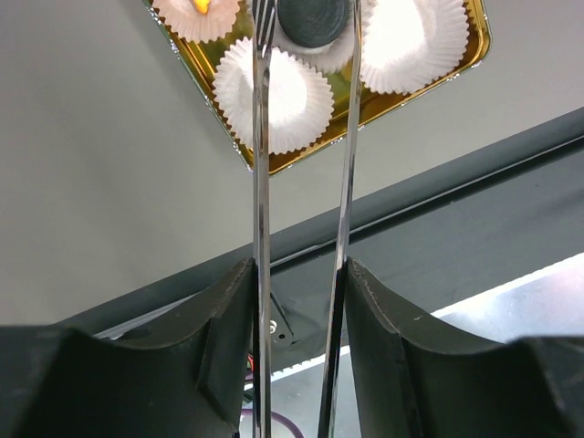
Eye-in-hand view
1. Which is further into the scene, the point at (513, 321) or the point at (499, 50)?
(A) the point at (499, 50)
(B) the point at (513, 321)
B
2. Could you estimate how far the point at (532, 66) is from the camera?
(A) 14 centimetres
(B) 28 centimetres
B
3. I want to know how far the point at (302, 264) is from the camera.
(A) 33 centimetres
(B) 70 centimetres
A
